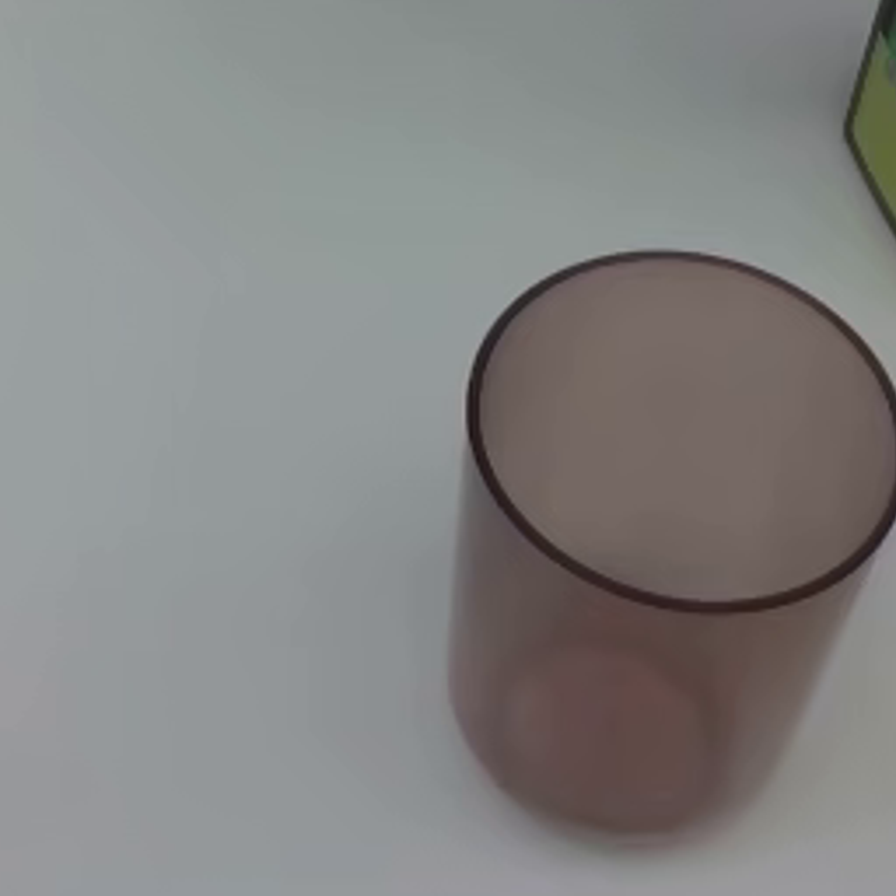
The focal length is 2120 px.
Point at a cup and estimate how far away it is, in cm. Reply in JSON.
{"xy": [687, 439], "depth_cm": 37.9}
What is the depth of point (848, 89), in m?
0.509
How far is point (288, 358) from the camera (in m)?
0.450
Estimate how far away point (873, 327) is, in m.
0.463
